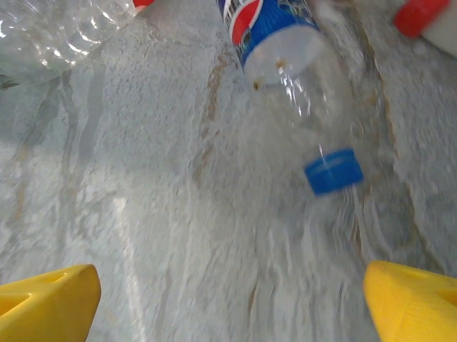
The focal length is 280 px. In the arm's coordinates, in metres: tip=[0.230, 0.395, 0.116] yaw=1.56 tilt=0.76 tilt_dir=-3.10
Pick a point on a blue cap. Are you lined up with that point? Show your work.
Blue cap: pixel (332, 171)
Spot straight below the gripper: (239, 270)
Offset right in the image ≈ 0.053 m
Offset up in the image ≈ 0.051 m
Image right, in the arm's axes = (cos(yaw), sin(yaw)) = (cos(1.56), sin(1.56)) = (0.011, 1.000)
Image up, in the arm's axes = (-sin(yaw), cos(yaw)) = (-1.000, 0.011)
Move = offset right × image right + offset up × image up = 0.053 × (0.011, 1.000) + 0.051 × (-1.000, 0.011) = (-0.050, 0.054) m
New position = tip + move = (0.230, 0.395) + (-0.050, 0.054) = (0.180, 0.449) m
Length of the move = √((-0.050)² + 0.054²) = 0.074 m
Lined up (within 0.02 m)? 0.074 ≥ 0.02, so no
